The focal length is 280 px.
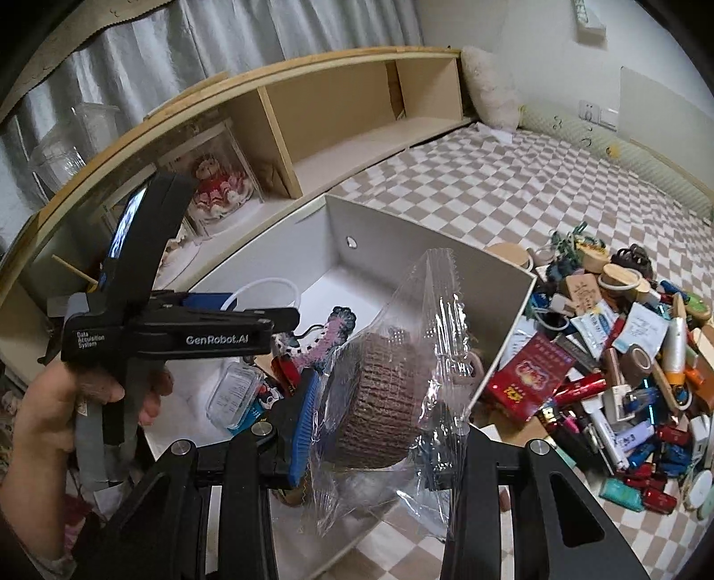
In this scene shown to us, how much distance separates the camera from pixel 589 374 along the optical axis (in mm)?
217

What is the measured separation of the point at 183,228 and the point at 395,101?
0.89m

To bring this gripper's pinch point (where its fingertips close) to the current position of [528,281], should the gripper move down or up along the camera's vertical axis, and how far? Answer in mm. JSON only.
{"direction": "up", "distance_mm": 59}

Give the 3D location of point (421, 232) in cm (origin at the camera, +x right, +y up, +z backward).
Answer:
(6.1, 7.4, -26.2)

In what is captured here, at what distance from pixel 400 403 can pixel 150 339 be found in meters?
0.12

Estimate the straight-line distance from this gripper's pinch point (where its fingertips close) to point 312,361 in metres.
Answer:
0.17

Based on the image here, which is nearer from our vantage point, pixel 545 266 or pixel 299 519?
pixel 299 519

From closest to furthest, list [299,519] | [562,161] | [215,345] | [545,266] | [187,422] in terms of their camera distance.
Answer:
[215,345]
[299,519]
[187,422]
[545,266]
[562,161]

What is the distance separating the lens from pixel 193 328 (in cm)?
12.2

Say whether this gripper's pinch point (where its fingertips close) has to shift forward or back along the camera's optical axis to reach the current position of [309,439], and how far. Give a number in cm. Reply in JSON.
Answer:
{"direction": "back", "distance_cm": 4.5}

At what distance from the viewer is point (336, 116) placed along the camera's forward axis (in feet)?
2.38

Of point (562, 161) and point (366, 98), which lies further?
point (366, 98)

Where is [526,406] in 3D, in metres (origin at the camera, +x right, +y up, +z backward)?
(0.146, -0.087, -0.198)

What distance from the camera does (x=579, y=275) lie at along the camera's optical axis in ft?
0.97

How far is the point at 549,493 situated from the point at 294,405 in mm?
86

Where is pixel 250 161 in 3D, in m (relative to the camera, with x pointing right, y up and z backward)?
(-0.238, 0.319, -0.509)

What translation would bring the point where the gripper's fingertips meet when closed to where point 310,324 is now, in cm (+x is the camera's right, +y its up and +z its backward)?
(-6.3, 1.5, -21.8)

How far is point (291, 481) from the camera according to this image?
6.4cm

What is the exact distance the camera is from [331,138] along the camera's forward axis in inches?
29.82

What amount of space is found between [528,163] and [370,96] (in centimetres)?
58.3

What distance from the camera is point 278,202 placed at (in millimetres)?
534

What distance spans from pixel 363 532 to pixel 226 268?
29.7 cm

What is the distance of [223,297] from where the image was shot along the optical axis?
24.5 centimetres

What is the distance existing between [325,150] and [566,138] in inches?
34.14

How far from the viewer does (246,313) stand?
0.525 ft

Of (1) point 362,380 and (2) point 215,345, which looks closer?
(1) point 362,380

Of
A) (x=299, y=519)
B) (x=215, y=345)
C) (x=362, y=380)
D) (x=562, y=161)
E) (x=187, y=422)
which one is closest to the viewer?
(x=362, y=380)
